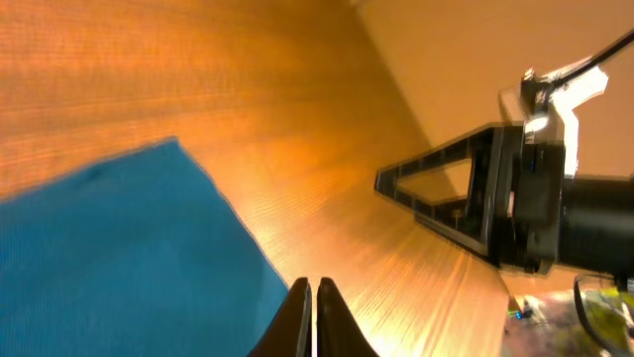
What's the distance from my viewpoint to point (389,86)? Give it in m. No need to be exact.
I'd say 0.66 metres.
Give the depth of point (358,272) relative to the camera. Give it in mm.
Looks like 401 millimetres.
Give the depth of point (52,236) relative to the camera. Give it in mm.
I'd say 209 millimetres.
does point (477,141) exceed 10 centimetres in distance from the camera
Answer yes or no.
Yes
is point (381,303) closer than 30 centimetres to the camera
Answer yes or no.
No
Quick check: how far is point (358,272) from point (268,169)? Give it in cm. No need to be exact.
It's about 17 centimetres.
